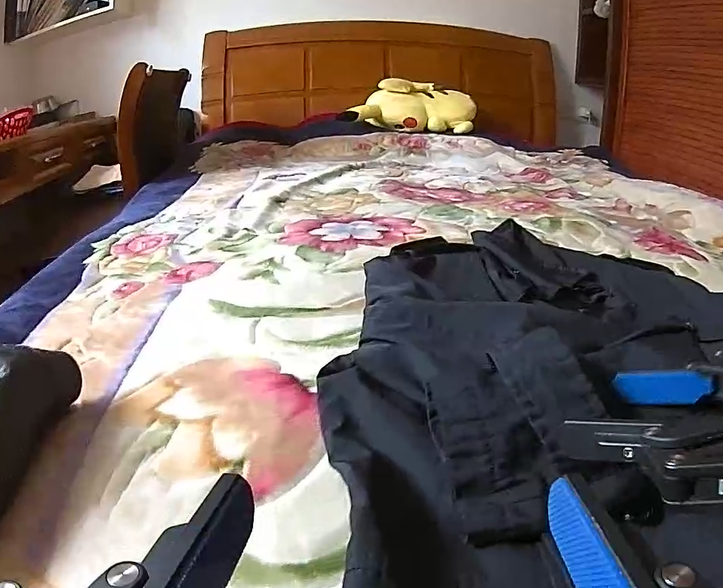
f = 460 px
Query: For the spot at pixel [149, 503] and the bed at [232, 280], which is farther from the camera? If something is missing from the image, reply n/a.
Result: the bed at [232, 280]
